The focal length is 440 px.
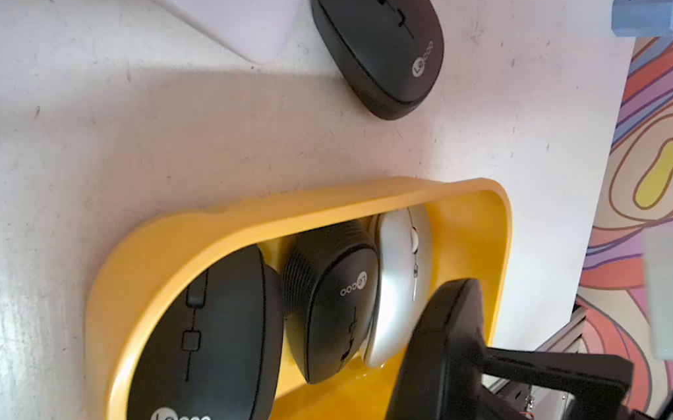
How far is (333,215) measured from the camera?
165mm

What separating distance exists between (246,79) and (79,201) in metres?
0.087

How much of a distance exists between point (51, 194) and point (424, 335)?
0.148 meters

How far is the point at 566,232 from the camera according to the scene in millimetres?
571

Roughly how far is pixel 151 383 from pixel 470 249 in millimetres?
221

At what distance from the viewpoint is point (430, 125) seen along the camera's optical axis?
309 mm

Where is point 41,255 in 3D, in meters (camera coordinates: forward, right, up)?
(0.152, -0.108, -0.015)

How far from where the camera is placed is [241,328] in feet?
0.549

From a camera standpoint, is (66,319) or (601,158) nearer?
(66,319)

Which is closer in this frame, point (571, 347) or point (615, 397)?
point (615, 397)

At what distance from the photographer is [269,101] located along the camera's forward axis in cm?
21.0

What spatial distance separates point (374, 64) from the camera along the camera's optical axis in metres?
0.221

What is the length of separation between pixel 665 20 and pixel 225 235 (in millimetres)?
531

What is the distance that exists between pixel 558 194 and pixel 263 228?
0.459 m

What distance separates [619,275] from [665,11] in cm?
36.7

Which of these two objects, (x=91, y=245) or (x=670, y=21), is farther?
(x=670, y=21)

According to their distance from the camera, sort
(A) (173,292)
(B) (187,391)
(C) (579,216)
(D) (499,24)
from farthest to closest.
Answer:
(C) (579,216) → (D) (499,24) → (B) (187,391) → (A) (173,292)

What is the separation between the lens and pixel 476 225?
29.5 centimetres

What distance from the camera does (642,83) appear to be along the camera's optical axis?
0.642m

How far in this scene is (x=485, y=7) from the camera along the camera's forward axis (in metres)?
0.322

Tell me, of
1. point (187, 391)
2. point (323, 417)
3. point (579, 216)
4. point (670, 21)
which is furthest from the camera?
point (579, 216)

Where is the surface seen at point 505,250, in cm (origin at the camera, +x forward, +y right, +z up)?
(29.0, 10.5, -2.4)

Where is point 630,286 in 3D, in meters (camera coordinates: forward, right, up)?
(0.689, 0.422, -0.103)
